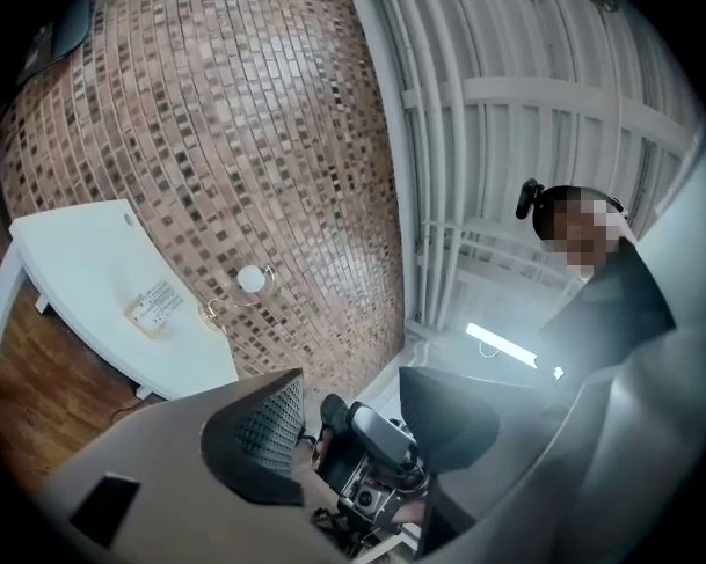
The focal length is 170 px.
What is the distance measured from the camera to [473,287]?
204.6 centimetres

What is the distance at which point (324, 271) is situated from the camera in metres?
1.227

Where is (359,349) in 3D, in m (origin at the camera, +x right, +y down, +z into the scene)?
(0.083, 0.812, 2.026)

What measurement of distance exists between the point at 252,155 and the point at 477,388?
102.7 cm

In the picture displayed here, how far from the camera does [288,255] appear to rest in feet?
3.258

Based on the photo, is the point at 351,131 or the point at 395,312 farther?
the point at 395,312

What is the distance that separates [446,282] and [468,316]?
106.5 cm

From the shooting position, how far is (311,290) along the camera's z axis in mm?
1210

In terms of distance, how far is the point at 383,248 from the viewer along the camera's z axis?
5.186 ft

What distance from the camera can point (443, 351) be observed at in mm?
2303

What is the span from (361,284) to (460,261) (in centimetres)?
125.6

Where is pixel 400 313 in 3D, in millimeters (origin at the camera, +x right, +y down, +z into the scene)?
(675, 446, 2413)

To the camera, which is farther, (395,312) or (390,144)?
(395,312)

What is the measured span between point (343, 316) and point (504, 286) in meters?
1.652

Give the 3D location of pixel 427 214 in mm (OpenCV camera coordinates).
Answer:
(684, -622, 1481)

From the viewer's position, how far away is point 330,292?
134.8 cm

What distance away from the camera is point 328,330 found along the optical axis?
4.920ft

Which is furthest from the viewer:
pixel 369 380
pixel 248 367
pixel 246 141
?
pixel 369 380

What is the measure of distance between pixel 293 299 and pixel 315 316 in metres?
0.274

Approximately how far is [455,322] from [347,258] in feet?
7.319

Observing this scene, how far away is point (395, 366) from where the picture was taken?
2953 millimetres

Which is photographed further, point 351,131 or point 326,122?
point 351,131

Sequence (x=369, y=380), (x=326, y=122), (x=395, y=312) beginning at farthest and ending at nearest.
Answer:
1. (x=369, y=380)
2. (x=395, y=312)
3. (x=326, y=122)
